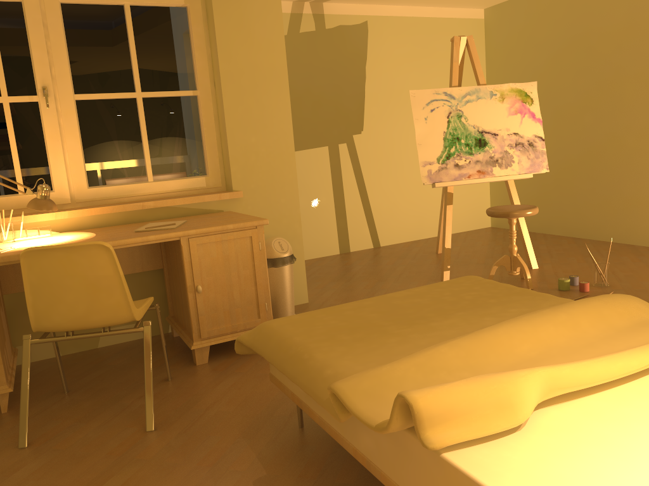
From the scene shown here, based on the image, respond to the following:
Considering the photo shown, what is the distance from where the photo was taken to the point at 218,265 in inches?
116

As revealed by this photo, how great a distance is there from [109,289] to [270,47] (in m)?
2.04

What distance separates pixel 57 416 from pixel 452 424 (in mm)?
1947

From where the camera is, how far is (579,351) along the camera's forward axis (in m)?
1.66

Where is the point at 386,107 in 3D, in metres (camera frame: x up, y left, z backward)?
(1.38, -0.63, -5.70)

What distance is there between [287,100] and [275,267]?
44.2 inches

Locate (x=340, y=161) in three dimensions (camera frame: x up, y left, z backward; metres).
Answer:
(0.80, -0.16, -5.53)

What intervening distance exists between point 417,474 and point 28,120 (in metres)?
2.95

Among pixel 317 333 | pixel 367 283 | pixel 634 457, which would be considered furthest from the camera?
pixel 367 283

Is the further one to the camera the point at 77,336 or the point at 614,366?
the point at 77,336

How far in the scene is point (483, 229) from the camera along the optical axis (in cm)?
638

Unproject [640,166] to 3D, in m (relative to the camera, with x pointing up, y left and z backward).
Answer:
(0.65, -2.69, -4.78)

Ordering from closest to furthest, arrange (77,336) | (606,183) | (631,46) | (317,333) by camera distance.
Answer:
1. (317,333)
2. (77,336)
3. (631,46)
4. (606,183)

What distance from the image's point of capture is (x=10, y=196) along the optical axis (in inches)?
125

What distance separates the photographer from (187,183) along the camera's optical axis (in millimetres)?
3622

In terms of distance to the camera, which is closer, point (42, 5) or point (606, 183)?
point (42, 5)

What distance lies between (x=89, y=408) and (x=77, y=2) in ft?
7.47

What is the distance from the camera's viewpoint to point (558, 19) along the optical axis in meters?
5.28

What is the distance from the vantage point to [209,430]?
7.36ft

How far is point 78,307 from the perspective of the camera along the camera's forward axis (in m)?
2.30

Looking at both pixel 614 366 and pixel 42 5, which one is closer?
pixel 614 366

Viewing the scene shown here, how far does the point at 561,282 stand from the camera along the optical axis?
3.74 metres

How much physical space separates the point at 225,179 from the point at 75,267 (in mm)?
1630
